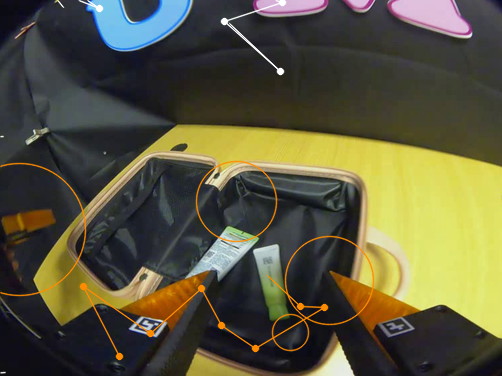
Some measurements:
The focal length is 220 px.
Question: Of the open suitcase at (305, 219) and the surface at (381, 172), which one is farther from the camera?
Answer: The surface at (381, 172).

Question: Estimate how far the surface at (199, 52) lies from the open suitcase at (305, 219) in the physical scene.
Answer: 41.1 centimetres.

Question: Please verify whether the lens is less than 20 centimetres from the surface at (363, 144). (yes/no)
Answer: No.

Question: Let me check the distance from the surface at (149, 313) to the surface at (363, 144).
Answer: 52.0 centimetres.

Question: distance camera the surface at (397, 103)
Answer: 30.8 centimetres.

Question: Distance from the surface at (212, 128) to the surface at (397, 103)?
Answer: 51.3 centimetres.

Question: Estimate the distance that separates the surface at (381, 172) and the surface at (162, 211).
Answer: 43.7 centimetres.

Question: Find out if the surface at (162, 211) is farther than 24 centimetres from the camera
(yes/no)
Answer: Yes.

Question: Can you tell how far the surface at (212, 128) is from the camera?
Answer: 63.6 centimetres.

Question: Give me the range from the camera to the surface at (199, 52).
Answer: 34.1 centimetres.

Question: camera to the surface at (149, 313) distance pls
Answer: 8.3 centimetres.

